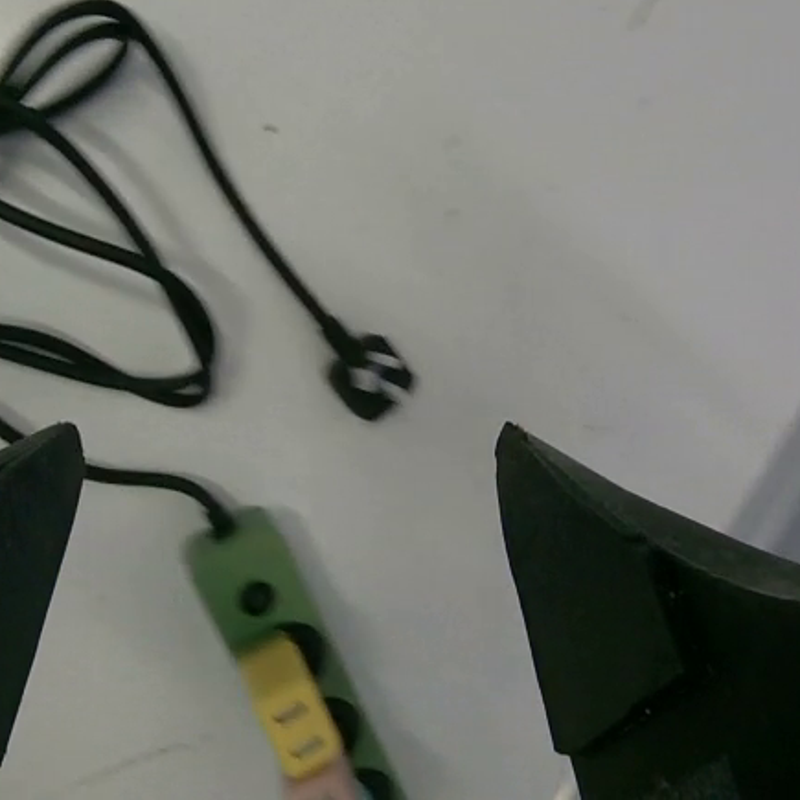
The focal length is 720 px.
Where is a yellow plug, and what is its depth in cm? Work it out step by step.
Pixel: (293, 716)
Edges: (259, 720), (318, 694)
Span in pixels = √((318 − 259)² + (720 − 694)²) = 64 px
Physical span ≈ 2.6 cm
Distance = focal length × physical span / span in pixels = 720 × 2.6 / 64 = 29.2 cm
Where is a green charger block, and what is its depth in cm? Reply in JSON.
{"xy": [245, 574], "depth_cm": 33.0}
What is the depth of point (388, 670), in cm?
38.9
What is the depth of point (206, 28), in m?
0.329
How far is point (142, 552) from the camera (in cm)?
34.5
